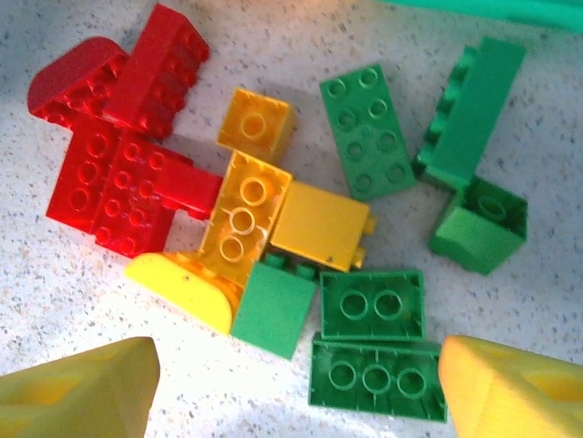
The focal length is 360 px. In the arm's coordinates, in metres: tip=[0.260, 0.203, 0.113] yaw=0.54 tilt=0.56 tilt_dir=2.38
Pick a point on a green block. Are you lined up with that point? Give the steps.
Green block: at (369, 139)
Spot straight below the gripper: (324, 307)
Error right in the picture ≈ 0.023 m
Error up in the picture ≈ 0.081 m
Picture right, in the arm's axes = (cos(yaw), sin(yaw)) = (cos(0.54), sin(0.54)) = (0.858, 0.514)
Picture up, in the arm's axes = (-sin(yaw), cos(yaw)) = (-0.514, 0.858)
Move = error right * picture right + error up * picture up = 0.023 * (0.858, 0.514) + 0.081 * (-0.514, 0.858) = (-0.022, 0.081) m
New position = tip + move = (0.260, 0.203) + (-0.022, 0.081) = (0.238, 0.284) m
Length of the move = sqrt((-0.022)^2 + 0.081^2) = 0.084 m
Lined up (within 0.02 m)? 0.084 >= 0.02, so no
